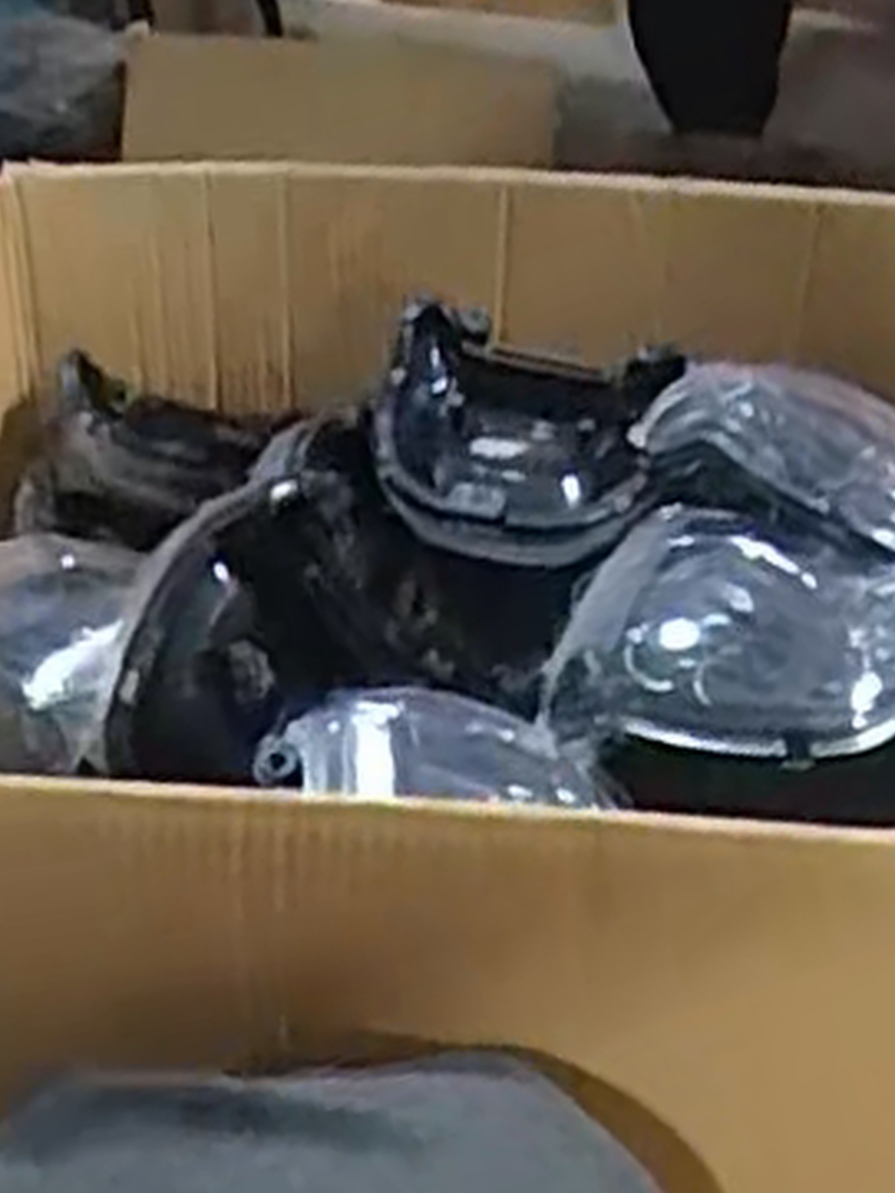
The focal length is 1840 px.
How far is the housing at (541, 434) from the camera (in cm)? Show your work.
Opposite edges: (370, 411), (647, 477)
True size ≈ 12.1 cm
Size in the image = √((647 − 370)² + (477 − 411)²) = 285 px
Distance from the camera = focal length × true size / size in the image = 1840 × 12.1 / 285 = 78.1 cm
